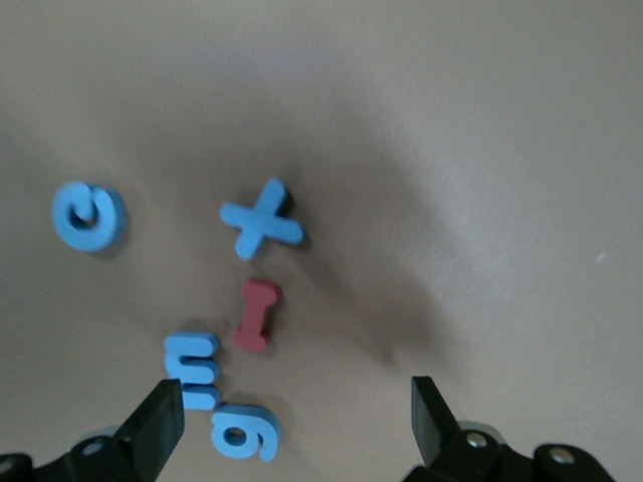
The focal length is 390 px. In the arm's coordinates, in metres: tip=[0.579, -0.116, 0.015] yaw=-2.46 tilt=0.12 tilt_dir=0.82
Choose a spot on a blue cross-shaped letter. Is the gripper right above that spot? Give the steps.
Blue cross-shaped letter: at (259, 223)
Going straight down, the gripper lands at: (305, 362)
Gap right in the picture ~ -0.018 m
Gap up in the picture ~ 0.067 m
Picture right, in the arm's axes = (cos(yaw), sin(yaw)) = (cos(-2.46), sin(-2.46)) = (-0.777, -0.630)
Picture up, in the arm's axes = (-sin(yaw), cos(yaw)) = (0.630, -0.777)
Move = gap right * picture right + gap up * picture up = -0.018 * (-0.777, -0.630) + 0.067 * (0.630, -0.777) = (0.056, -0.041) m
Goal = tip + move = (0.579, -0.116) + (0.056, -0.041) = (0.635, -0.157) m
Distance to move = sqrt(0.056**2 + (-0.041)**2) = 0.069 m
Lined up (within 0.02 m)? 0.069 >= 0.02, so no
